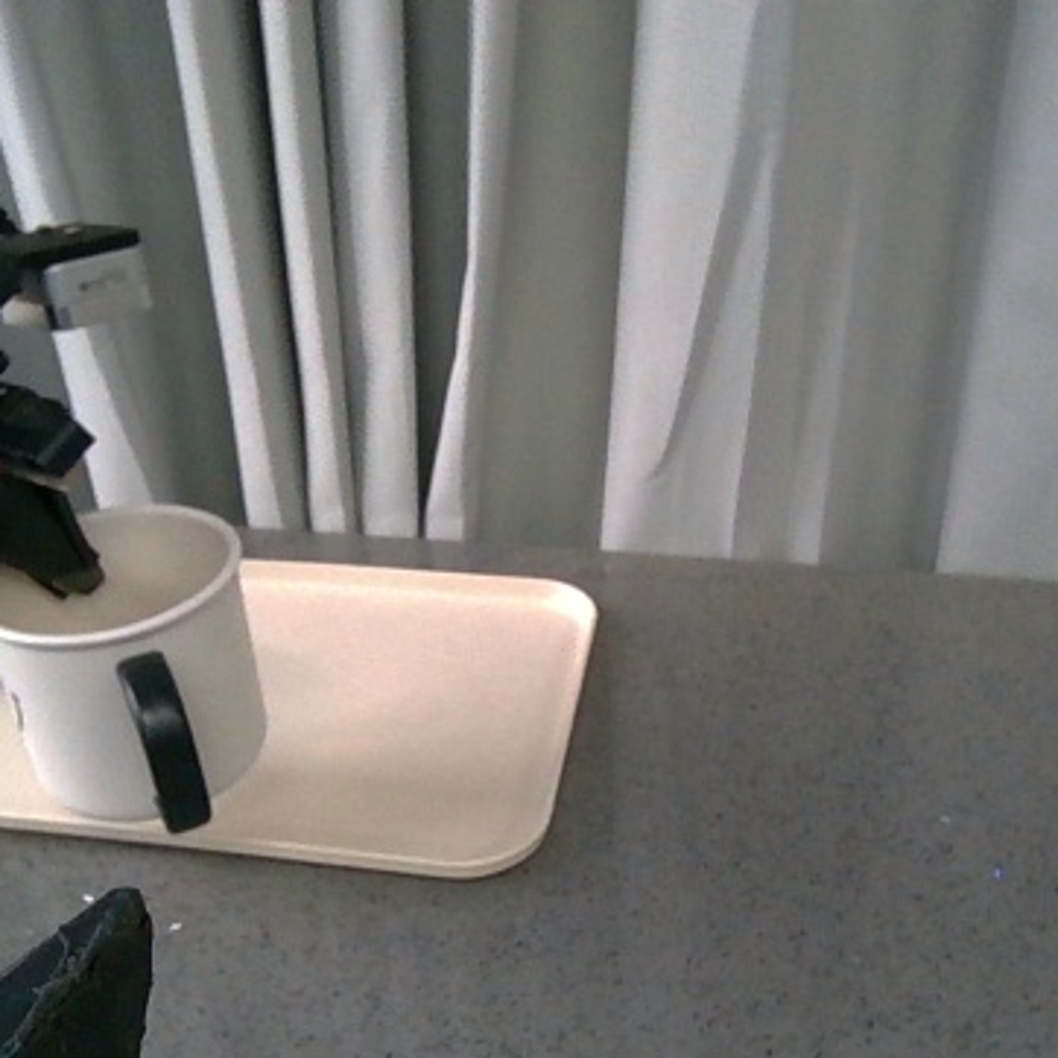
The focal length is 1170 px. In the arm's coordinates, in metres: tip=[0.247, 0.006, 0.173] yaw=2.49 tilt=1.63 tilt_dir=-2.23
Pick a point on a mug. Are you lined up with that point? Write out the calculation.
Mug: pixel (132, 676)
Going straight down, the gripper lands: below the image
Error right in the image: about -0.150 m
Error up in the image: about 0.276 m
Image right, in the arm's axes = (cos(yaw), sin(yaw)) = (cos(2.49), sin(2.49)) = (-0.795, 0.606)
Image up, in the arm's axes = (-sin(yaw), cos(yaw)) = (-0.606, -0.795)
Move = error right * image right + error up * image up = -0.150 * (-0.795, 0.606) + 0.276 * (-0.606, -0.795) = (-0.048, -0.310) m
Target = tip + move = (0.247, 0.006) + (-0.048, -0.310) = (0.199, -0.304) m
Length of the move = sqrt((-0.048)^2 + (-0.310)^2) = 0.314 m
Lined up (within 0.02 m)? 0.314 >= 0.02, so no
